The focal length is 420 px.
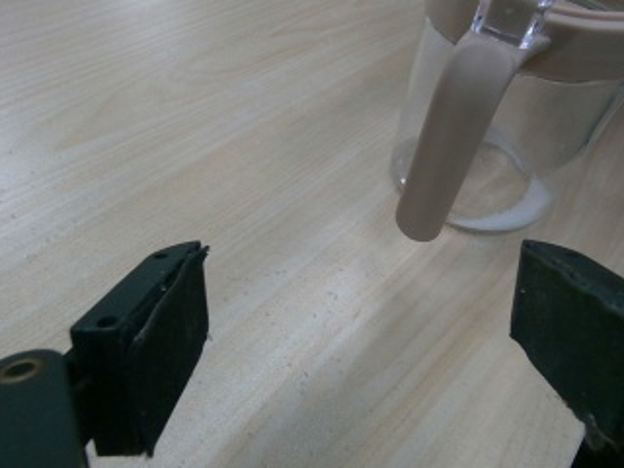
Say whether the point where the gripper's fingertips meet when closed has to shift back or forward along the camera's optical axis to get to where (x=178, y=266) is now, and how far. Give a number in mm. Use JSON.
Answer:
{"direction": "back", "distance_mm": 28}

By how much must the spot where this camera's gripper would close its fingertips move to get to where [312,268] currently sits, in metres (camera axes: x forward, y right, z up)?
(0.057, -0.013, -0.006)

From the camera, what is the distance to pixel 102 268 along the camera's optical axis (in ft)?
0.541

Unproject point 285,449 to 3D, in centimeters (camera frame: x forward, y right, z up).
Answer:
(12.7, -0.8, -6.5)

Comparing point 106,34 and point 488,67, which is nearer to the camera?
point 488,67

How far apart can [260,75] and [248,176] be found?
89 mm

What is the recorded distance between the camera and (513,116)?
14.2 cm

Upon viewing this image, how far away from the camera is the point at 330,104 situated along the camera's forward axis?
0.795 feet

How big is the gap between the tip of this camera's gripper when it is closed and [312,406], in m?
0.055

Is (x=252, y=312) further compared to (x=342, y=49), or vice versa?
(x=342, y=49)

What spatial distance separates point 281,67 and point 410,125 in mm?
119

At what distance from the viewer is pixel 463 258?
6.96 inches

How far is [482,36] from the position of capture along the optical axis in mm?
112

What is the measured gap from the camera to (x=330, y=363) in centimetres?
14.5

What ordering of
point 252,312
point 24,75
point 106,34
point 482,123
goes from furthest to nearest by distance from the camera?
point 106,34 > point 24,75 > point 252,312 > point 482,123

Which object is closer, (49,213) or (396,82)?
(49,213)

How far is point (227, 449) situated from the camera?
0.127m

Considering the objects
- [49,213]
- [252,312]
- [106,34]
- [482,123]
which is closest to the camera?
[482,123]

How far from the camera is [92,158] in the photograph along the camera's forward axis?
0.203 metres

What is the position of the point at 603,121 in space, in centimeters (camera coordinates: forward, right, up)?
(15.4, 11.0, 4.2)

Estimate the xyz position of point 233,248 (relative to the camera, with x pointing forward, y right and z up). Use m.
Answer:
(0.174, -0.032, -0.006)

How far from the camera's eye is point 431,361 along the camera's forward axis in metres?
0.148

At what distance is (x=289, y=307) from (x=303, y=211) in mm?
48

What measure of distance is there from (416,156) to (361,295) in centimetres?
5.8

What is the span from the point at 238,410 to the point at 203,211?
87mm

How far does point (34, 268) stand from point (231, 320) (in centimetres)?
7.9

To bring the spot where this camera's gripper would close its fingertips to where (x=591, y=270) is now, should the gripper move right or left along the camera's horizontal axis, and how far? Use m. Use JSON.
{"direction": "right", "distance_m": 0.041}
